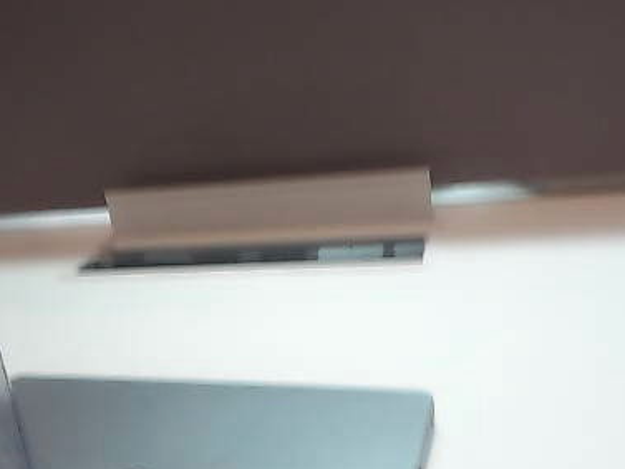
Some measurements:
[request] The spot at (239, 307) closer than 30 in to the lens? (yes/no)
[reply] yes
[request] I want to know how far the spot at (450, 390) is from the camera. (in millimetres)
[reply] 497 mm
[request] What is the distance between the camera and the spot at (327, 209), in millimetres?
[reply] 793 mm
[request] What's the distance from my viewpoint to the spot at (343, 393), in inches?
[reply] 18.8 in
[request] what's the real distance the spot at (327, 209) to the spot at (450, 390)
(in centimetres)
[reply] 33.1 cm
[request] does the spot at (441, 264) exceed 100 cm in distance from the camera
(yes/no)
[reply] no
